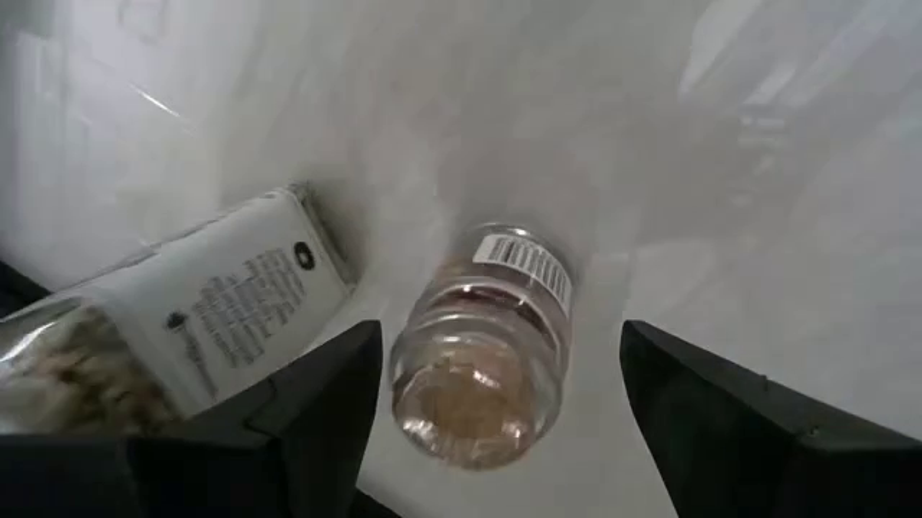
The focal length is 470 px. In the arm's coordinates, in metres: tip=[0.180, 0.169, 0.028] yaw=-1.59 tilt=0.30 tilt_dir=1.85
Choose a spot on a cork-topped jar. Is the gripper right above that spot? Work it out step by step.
Cork-topped jar: pixel (483, 346)
Going straight down, the gripper lands at: (507, 344)
Gap right in the image ≈ -0.002 m
Gap up in the image ≈ 0.009 m
Image right, in the arm's axes = (cos(yaw), sin(yaw)) = (cos(-1.59), sin(-1.59)) = (-0.019, -1.000)
Image up, in the arm's axes = (-sin(yaw), cos(yaw)) = (1.000, -0.019)
Move = gap right · image right + gap up · image up = -0.002 · (-0.019, -1.000) + 0.009 · (1.000, -0.019) = (0.009, 0.002) m
Target = tip + move = (0.180, 0.169) + (0.009, 0.002) = (0.189, 0.171) m
Length of the move = √(0.009² + 0.002²) = 0.009 m
Lined up (within 0.02 m)? 0.009 < 0.02, so yes
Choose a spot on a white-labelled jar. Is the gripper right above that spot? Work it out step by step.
White-labelled jar: pixel (189, 324)
Going straight down, the gripper lands at: (507, 344)
Gap right in the image ≈ -0.067 m
Gap up in the image ≈ 0.009 m
Image right, in the arm's axes = (cos(yaw), sin(yaw)) = (cos(-1.59), sin(-1.59)) = (-0.019, -1.000)
Image up, in the arm's axes = (-sin(yaw), cos(yaw)) = (1.000, -0.019)
Move = gap right · image right + gap up · image up = -0.067 · (-0.019, -1.000) + 0.009 · (1.000, -0.019) = (0.010, 0.067) m
Target = tip + move = (0.180, 0.169) + (0.010, 0.067) = (0.190, 0.236) m
Length of the move = √(0.010² + 0.067²) = 0.068 m
Lined up (within 0.02 m)? 0.068 ≥ 0.02, so no
